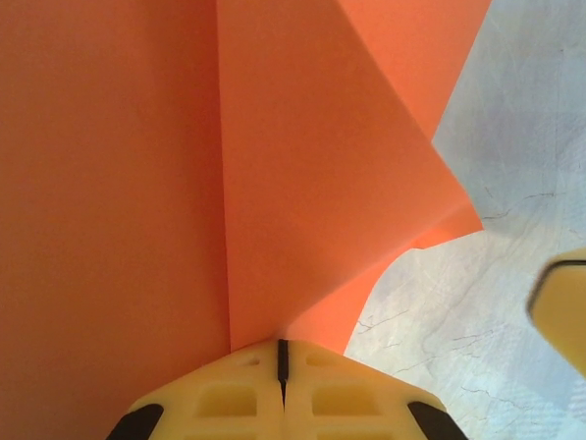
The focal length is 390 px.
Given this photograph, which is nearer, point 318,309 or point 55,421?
point 55,421

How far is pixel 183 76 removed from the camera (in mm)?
62

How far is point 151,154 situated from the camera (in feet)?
0.20

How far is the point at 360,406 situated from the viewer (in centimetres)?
7.1

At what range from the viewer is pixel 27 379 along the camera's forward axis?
63 mm

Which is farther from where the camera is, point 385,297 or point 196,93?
point 385,297

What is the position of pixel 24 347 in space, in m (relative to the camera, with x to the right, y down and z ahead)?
(-0.044, 0.021, 0.061)

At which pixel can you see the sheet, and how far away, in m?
(100, 176), 0.059 m

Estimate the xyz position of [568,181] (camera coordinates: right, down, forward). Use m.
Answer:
(0.120, -0.017, 0.170)

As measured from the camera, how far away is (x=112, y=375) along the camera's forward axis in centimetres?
7.1

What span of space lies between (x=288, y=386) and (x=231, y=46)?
6.0 centimetres

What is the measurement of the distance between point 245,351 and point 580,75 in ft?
0.53

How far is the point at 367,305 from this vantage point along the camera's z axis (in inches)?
4.36

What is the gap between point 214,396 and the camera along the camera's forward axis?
0.07m

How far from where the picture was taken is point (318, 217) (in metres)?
0.09

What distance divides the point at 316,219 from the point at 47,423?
2.53 inches

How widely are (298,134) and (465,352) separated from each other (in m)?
0.13

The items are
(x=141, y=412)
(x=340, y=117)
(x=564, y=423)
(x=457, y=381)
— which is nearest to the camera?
(x=141, y=412)
